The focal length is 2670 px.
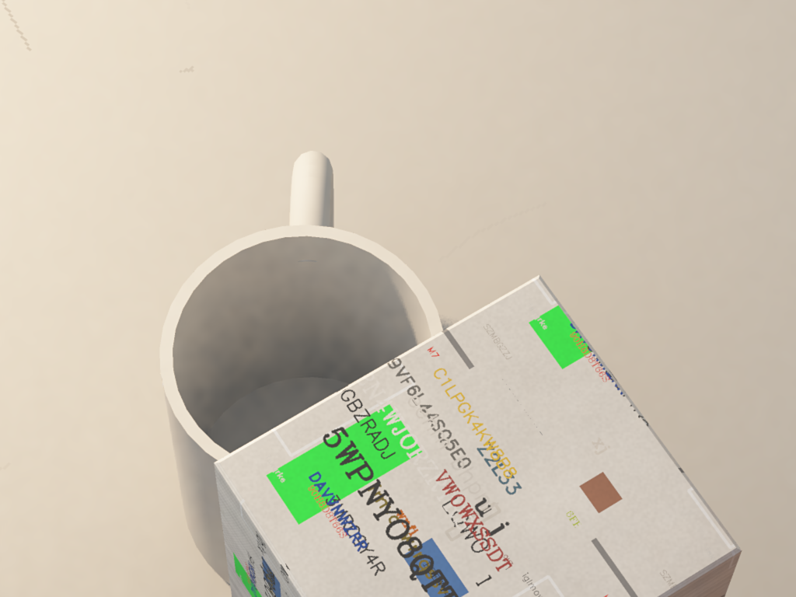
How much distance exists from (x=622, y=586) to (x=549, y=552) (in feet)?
0.048

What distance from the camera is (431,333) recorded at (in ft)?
2.048

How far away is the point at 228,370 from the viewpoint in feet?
2.250

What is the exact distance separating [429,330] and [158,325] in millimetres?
119

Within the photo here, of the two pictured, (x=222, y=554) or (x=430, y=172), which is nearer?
(x=222, y=554)

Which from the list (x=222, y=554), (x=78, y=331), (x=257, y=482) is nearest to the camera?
(x=257, y=482)

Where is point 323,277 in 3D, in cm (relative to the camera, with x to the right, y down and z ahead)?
(-1.8, -0.5, 65.4)

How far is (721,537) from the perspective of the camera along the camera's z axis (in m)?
0.483

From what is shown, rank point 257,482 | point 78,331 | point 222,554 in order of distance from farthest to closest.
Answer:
point 78,331
point 222,554
point 257,482

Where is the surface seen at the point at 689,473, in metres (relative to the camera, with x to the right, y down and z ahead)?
(0.077, 0.046, 0.703)

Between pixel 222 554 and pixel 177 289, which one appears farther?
pixel 177 289

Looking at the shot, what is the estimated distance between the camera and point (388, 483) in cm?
48.7

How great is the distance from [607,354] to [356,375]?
0.069m

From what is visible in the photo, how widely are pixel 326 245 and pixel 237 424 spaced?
8.4cm

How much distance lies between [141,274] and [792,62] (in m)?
0.195

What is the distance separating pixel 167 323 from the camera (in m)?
0.624

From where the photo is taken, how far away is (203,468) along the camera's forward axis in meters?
0.623

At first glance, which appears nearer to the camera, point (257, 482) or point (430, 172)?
point (257, 482)

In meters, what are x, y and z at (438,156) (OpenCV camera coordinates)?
(0.011, -0.040, 0.743)

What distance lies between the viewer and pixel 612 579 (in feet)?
1.574

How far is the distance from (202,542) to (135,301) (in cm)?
7.8

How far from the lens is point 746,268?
2.394 ft

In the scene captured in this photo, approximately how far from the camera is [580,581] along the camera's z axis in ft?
1.573
